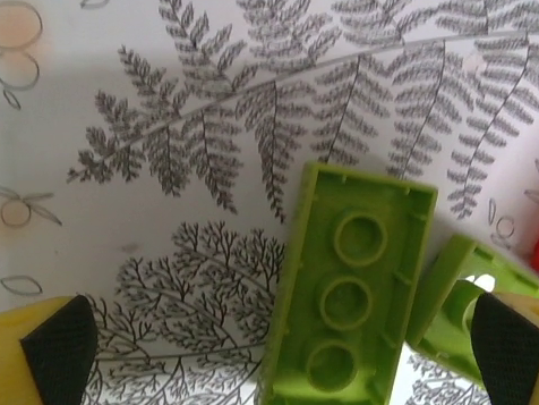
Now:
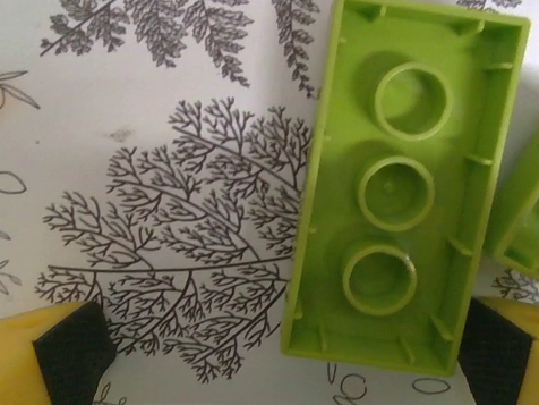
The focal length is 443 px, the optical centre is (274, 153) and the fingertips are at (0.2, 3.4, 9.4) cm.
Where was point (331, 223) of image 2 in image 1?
[300, 325]
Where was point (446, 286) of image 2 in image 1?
[378, 370]
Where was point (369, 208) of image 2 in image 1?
[327, 313]
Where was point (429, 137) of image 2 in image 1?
[370, 263]
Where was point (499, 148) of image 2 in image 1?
[417, 272]
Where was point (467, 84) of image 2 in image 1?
[395, 222]
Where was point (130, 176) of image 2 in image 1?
[136, 281]
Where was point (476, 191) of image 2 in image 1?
[400, 300]
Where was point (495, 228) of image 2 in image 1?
[412, 326]
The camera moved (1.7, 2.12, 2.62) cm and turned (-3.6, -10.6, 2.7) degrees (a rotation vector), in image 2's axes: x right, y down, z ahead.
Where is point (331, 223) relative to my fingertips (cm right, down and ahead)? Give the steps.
Match in image 1: (300, 325)
Lens distortion: small
Without the rotation = (300, 325) rotated by (3.6, 10.6, -2.7) degrees = (390, 295)
Disparity in y = 295 - 223 = 72 px
Pixels from centre = 295 - 153 = 142 px
Depth = (focal length * move down - pixels from centre * move ahead) / disparity = (443 * 2.12 - 142 * 2.62) / 72 = (939.16 - 372.04) / 72 = 567.12 / 72 = 7.9 cm
Right of the camera = (x - centre x) * depth / focal length = (331 - 274) * 7.9 / 443 = 1.0 cm
Down from the camera = (y - centre y) * depth / focal length = (223 - 153) * 7.9 / 443 = 1.2 cm
From the fingertips = (right, down, depth) - fingertips = (1.0, 1.2, 7.9) - (0.2, 3.4, 9.4) = (0.8, -2.2, -1.5) cm
Would the fingertips close on that exact spot? no
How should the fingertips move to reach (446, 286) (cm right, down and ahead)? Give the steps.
Match in image 1: (378, 370)
Lens distortion: small
Without the rotation = (378, 370) rotated by (3.6, 10.6, -2.7) degrees = (475, 342)
Disparity in y = 342 - 286 = 56 px
Pixels from centre = 342 - 153 = 189 px
Depth = (focal length * move down - pixels from centre * move ahead) / disparity = (443 * 2.12 - 189 * 2.62) / 56 = (939.16 - 495.18) / 56 = 443.98 / 56 = 7.9 cm
Right of the camera = (x - centre x) * depth / focal length = (446 - 274) * 7.9 / 443 = 3.1 cm
Down from the camera = (y - centre y) * depth / focal length = (286 - 153) * 7.9 / 443 = 2.4 cm
From the fingertips = (right, down, depth) - fingertips = (3.1, 2.4, 7.9) - (0.2, 3.4, 9.4) = (2.9, -1.0, -1.5) cm
Would the fingertips close on that exact spot? maybe
